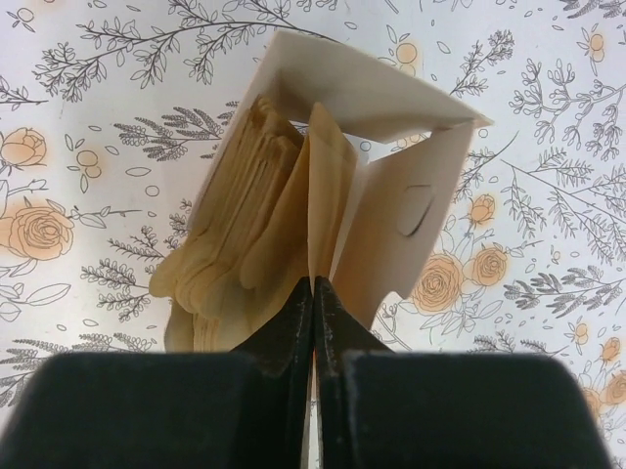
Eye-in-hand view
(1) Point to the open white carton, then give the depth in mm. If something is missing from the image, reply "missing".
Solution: <411, 209>, 134 mm
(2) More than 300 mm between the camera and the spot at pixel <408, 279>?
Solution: No.
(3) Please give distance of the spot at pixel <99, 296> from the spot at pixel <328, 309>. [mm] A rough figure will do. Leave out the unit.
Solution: 143
